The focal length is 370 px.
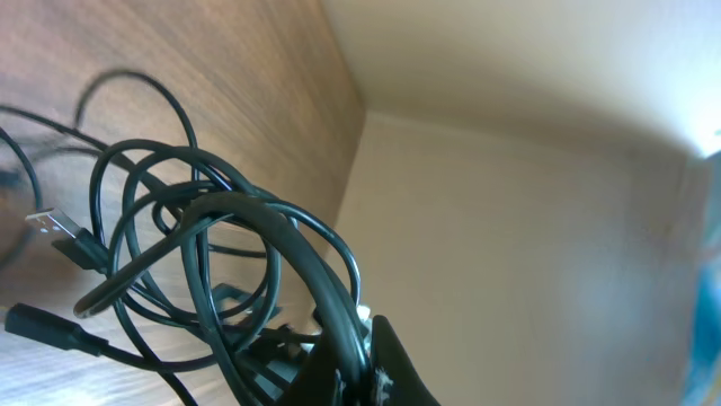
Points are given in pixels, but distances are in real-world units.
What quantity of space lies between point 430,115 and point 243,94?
53.9cm

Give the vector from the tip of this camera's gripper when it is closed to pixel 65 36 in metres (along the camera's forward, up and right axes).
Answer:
(0.159, 0.151, -0.207)

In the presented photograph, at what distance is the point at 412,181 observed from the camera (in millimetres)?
917

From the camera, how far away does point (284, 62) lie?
1.735ft

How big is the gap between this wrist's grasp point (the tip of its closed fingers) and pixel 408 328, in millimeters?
808

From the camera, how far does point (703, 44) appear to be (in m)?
0.464

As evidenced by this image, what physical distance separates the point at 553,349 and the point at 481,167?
0.432 metres

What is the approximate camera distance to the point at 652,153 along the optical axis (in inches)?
30.88

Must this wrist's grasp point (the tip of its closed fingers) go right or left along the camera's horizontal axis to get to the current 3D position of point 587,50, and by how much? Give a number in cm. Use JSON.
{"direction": "right", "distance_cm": 33.3}

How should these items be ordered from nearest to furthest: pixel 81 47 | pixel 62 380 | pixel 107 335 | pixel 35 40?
pixel 35 40 → pixel 81 47 → pixel 62 380 → pixel 107 335

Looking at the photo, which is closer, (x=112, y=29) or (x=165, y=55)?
(x=112, y=29)

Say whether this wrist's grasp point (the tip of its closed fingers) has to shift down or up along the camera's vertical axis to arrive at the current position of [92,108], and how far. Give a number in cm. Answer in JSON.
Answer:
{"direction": "up", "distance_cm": 10.8}

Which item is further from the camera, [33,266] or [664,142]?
[664,142]

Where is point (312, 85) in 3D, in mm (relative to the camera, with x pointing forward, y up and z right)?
(632, 206, -85)

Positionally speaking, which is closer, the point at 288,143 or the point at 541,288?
the point at 288,143

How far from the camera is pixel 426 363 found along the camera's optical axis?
2.728ft

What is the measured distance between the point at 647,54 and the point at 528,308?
53.4cm

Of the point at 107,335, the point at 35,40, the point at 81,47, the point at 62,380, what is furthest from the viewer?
the point at 107,335

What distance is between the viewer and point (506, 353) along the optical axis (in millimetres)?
802

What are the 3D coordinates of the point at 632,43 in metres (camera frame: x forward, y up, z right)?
(0.495, 0.220, 0.371)

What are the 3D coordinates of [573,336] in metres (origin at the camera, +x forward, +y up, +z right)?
(0.779, -0.285, 0.457)

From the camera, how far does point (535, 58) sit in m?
0.583

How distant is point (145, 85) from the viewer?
0.324 metres

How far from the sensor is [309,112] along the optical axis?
0.644 metres

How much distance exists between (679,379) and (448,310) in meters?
0.462

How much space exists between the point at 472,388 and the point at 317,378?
0.869 metres

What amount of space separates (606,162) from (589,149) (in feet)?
0.152
